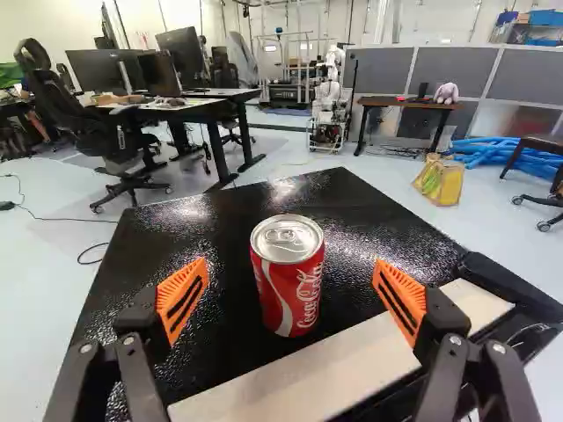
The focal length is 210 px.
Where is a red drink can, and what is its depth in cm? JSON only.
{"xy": [286, 242], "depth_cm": 15.2}
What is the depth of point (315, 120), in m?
2.779
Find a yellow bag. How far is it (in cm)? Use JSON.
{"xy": [438, 182], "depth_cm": 179.4}
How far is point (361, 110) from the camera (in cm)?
289.9
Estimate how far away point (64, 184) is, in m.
2.260
